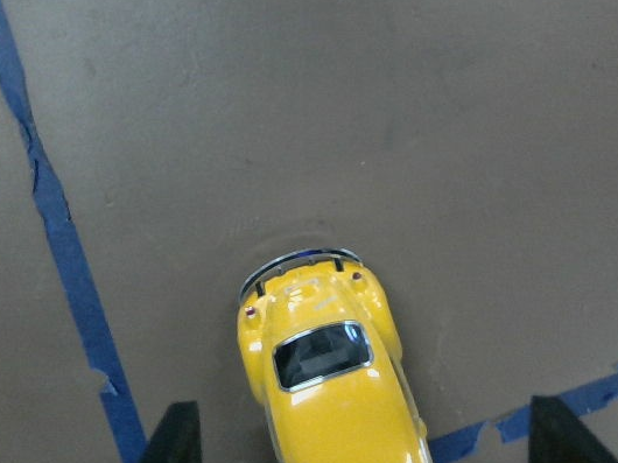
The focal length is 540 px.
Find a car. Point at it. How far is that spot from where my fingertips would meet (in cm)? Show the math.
Where the fingertips would meet: pixel (361, 415), depth ≈ 16.0 cm
Car: pixel (320, 344), depth ≈ 15.1 cm
Forward = object depth − fingertip depth = 15.1 − 16.0 = -0.9 cm
Right of the fingertips ≈ -1.2 cm
Down from the fingertips ≈ -2.3 cm
Straight-line distance = √(forward² + right² + down²) = √((-0.9)² + (-1.2)² + (-2.3)²) = 2.7 cm
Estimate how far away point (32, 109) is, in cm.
18.0
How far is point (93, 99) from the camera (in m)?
0.181
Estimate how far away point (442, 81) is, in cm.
18.5
